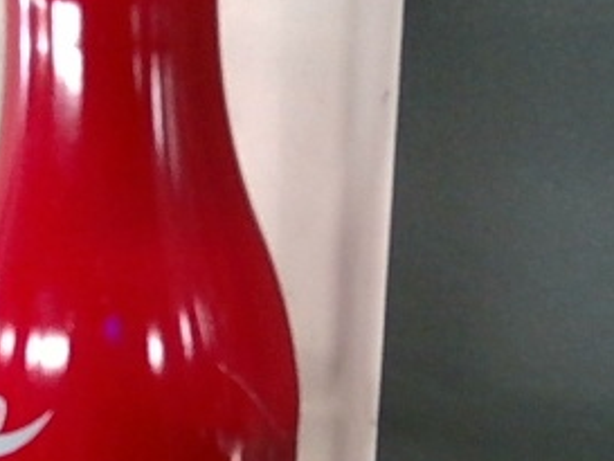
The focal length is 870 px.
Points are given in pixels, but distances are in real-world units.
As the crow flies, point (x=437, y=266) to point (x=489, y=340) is 2.1 cm.
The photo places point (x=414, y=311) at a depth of 20.4 cm.
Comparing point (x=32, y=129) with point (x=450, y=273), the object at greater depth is point (x=450, y=273).
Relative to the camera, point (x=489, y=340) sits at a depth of 20.5 cm.
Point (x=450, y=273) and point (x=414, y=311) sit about 1.2 cm from each other.
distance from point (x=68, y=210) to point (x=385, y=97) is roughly 10.5 cm
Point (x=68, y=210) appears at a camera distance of 9.8 cm.
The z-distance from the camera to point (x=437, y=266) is 20.1 cm.
